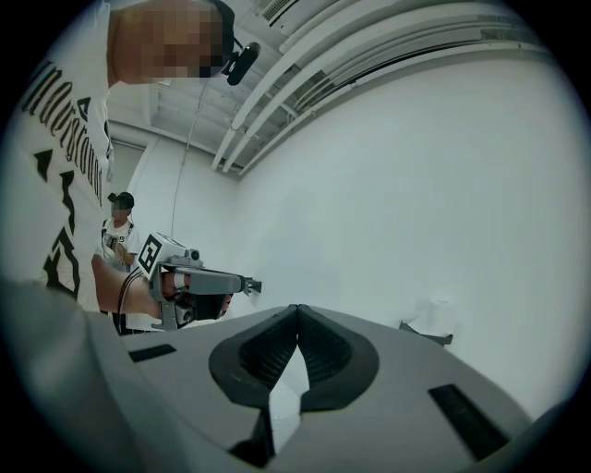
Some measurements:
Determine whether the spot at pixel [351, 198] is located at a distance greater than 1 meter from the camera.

nope

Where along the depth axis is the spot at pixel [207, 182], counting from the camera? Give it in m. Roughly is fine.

1.91 meters

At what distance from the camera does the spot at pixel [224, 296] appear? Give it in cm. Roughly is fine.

20 centimeters

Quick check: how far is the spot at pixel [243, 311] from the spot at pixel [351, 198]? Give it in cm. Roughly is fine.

144 centimeters

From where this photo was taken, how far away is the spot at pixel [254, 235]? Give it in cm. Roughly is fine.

140 centimeters

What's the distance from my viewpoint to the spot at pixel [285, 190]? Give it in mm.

1134 millimeters

